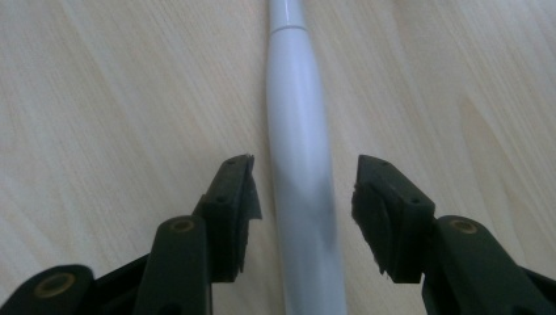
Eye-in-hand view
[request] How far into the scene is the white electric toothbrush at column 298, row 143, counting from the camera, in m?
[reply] 0.121
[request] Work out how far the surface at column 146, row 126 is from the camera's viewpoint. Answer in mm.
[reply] 129
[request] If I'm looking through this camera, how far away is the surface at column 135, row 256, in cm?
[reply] 12.8
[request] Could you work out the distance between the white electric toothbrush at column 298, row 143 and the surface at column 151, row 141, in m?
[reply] 0.067
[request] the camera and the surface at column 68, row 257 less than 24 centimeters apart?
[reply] Yes
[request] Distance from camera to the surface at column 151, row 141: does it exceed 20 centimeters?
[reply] No
